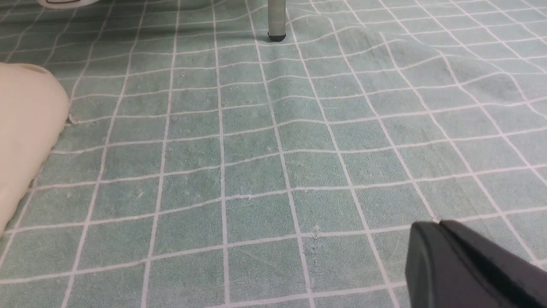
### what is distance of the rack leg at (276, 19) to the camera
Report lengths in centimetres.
45.8 centimetres.

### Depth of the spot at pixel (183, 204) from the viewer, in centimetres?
The camera is 28.9 centimetres from the spot at pixel (183, 204).

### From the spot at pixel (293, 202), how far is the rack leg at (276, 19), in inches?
Around 10.3 inches.

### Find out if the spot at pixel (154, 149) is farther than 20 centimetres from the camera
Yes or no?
yes

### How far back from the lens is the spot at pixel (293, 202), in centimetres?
Roughly 28.6 centimetres from the viewpoint.

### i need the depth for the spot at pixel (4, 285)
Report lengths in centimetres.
The depth is 24.5 centimetres.

